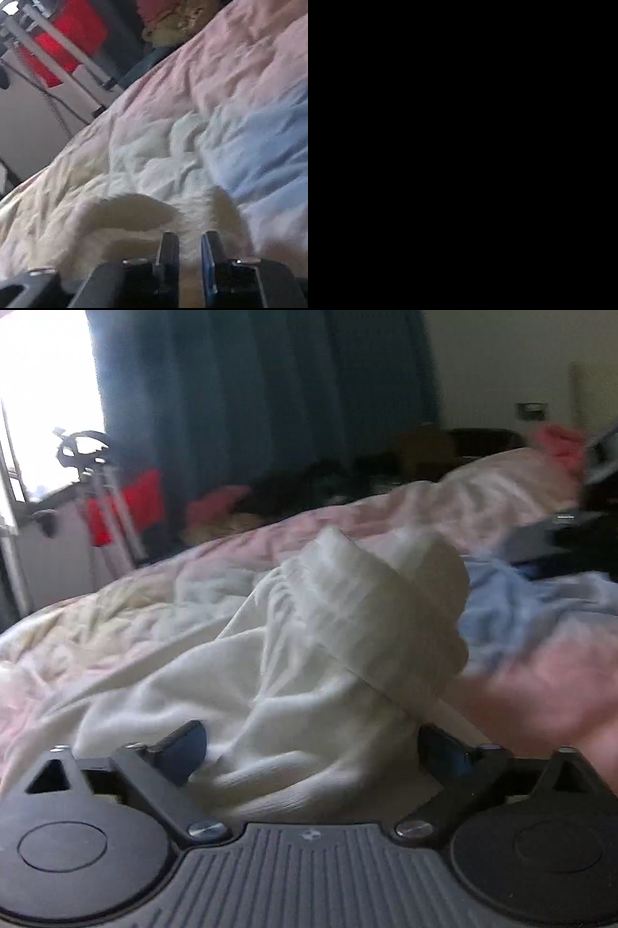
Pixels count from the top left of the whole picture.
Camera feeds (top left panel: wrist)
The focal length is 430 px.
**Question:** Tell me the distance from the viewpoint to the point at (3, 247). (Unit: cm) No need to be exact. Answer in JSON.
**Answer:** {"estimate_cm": 69}

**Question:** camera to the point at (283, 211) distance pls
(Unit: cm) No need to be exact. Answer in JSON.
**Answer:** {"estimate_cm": 32}

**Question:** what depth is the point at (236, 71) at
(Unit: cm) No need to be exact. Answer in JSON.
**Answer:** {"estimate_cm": 54}

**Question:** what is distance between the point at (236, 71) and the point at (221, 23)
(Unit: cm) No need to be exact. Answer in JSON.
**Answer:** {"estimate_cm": 14}

